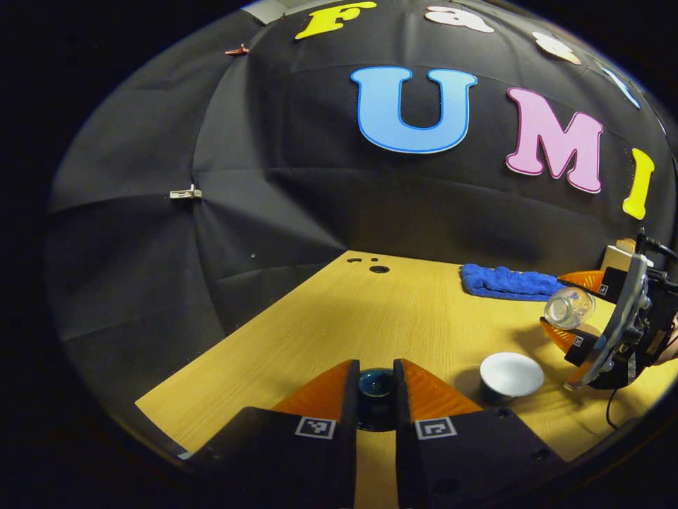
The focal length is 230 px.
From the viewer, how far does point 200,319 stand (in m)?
0.602

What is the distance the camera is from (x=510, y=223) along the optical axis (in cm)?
48.5

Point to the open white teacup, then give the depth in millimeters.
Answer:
[510,375], 157 millimeters

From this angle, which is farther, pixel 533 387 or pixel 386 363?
pixel 386 363

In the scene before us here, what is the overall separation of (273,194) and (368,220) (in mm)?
317

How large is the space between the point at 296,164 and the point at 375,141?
251 mm

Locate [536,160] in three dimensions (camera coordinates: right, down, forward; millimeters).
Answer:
(492, -288, 366)

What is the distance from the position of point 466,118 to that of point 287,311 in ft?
2.125

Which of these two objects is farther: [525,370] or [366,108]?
[366,108]

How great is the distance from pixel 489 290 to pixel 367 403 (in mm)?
467

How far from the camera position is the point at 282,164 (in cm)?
65.0

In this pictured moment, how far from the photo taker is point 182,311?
0.565m

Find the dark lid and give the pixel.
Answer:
[377, 382]

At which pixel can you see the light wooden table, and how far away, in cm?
(358, 319), 37.0 cm

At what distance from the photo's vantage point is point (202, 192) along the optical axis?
57.6 cm

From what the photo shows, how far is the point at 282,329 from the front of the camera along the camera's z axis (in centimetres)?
33.2

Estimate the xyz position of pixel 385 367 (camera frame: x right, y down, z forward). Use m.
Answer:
(0.055, 0.163, 0.250)

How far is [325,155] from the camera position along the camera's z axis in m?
0.595

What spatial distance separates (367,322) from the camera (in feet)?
1.190

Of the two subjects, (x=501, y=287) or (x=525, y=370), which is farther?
(x=501, y=287)
